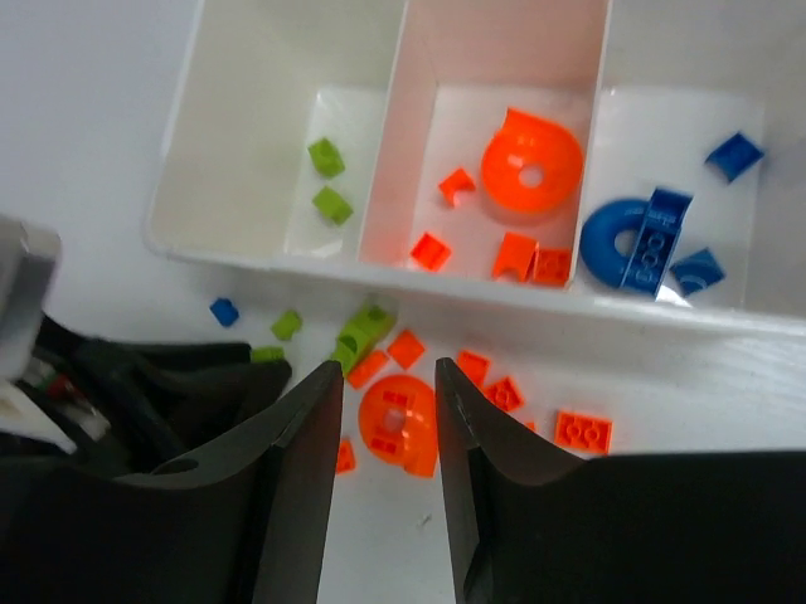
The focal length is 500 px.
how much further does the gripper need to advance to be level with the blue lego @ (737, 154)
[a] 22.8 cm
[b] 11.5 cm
b

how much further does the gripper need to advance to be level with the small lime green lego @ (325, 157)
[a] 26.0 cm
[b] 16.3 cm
b

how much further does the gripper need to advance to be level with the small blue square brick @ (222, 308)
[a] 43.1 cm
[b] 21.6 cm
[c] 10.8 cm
c

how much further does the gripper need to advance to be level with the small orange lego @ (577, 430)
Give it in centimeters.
2.1 cm

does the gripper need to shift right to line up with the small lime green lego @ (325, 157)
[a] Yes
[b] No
b

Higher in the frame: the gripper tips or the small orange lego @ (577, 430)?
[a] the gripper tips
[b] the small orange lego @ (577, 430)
a

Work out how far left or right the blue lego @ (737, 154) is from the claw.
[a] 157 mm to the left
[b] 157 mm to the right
b

